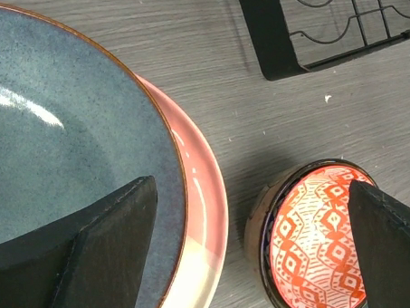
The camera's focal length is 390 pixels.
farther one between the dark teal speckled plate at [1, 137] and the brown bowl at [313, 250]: The brown bowl.
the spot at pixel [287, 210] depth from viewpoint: 27.6 centimeters.
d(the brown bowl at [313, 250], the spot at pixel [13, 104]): 22.1 centimeters.
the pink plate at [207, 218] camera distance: 26.4 centimeters.
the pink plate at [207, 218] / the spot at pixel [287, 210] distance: 5.8 centimeters.
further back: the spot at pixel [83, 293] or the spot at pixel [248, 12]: The spot at pixel [248, 12].
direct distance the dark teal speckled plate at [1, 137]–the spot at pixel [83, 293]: 15.5 centimeters.
